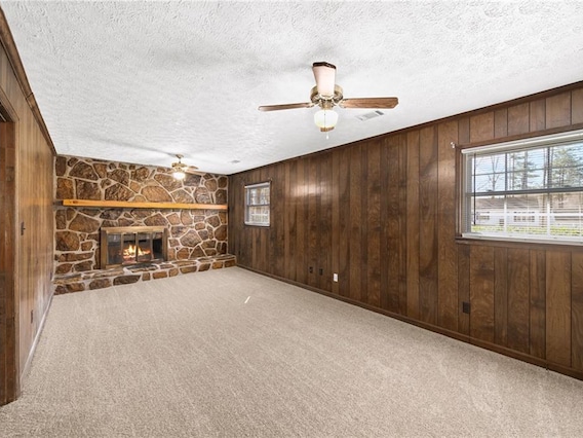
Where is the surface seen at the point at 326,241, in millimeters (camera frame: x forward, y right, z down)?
(4411, 595, 363)

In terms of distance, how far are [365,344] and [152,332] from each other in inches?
91.7

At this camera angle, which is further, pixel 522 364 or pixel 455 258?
pixel 455 258

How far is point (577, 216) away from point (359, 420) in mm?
2392

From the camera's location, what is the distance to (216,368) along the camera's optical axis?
234 centimetres

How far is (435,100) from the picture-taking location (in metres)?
2.47

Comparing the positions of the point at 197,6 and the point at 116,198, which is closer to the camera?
the point at 197,6

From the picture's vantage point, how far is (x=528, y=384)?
2.05m

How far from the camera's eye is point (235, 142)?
12.9 ft

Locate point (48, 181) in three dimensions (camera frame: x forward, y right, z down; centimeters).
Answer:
(407, -350, -54)

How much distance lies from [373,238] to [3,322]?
3.60 metres

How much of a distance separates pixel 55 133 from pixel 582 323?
600cm

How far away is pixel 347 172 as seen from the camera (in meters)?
4.07

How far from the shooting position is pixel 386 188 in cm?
353

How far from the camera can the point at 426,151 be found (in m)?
3.10

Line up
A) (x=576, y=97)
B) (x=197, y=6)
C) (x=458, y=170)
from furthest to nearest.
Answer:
(x=458, y=170)
(x=576, y=97)
(x=197, y=6)

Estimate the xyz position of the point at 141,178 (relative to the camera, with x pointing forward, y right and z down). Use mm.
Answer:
(5799, -3135, -851)

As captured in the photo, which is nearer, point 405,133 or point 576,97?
point 576,97

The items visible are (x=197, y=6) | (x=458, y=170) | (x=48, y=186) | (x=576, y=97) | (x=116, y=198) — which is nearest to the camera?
(x=197, y=6)

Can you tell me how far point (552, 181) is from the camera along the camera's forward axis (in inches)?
89.3

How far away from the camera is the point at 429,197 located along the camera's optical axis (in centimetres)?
307

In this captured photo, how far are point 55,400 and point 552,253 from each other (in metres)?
4.06

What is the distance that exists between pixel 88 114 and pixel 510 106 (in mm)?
4264
